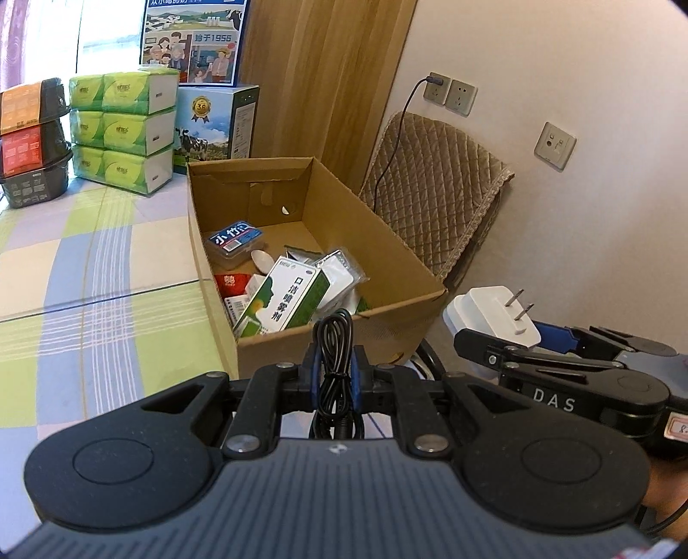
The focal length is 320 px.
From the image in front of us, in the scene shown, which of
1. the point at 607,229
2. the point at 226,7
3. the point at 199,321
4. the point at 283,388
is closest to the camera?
the point at 283,388

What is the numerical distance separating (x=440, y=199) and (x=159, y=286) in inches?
26.86

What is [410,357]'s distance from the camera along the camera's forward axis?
0.382 metres

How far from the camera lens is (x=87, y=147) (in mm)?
503

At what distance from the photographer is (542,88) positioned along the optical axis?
0.537m

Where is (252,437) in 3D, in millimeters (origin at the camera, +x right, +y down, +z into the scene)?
(-18, 35, 61)

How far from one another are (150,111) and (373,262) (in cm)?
47.7

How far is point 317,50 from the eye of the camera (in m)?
0.708

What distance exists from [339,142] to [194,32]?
1.909 ft

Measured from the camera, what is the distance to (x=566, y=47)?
443 mm

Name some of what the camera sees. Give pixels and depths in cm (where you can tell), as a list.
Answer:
- green pack (285, 305): 30.3 cm
- black cord (333, 366)
- box (391, 333): 30.6 cm
- table (86, 267): 38.4 cm

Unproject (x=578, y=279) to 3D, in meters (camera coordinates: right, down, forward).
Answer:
(0.559, 0.014, 0.589)

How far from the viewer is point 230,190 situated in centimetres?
47.9

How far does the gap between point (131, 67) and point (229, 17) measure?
216 millimetres

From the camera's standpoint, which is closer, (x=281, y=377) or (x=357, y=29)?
(x=281, y=377)

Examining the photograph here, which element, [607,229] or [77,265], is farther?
[607,229]

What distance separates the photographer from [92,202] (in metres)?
0.502

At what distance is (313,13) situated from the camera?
2.032ft
